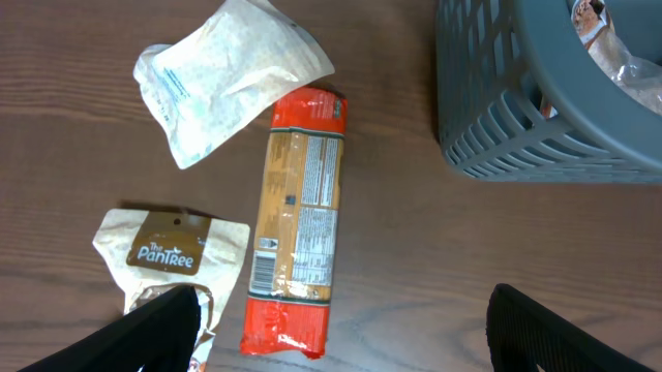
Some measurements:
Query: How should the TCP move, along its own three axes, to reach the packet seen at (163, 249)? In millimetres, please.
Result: 176 mm left, 140 mm down, 212 mm forward
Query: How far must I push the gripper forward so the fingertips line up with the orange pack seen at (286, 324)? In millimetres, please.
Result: 173 mm
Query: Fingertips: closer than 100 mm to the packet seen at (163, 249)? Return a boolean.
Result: false
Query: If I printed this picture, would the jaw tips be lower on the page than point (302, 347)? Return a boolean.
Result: false
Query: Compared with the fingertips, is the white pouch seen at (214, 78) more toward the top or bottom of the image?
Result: top
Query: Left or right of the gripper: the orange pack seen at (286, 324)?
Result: left
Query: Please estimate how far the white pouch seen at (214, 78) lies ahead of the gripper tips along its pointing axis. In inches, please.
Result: 12.4 in
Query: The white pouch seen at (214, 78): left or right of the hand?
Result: left
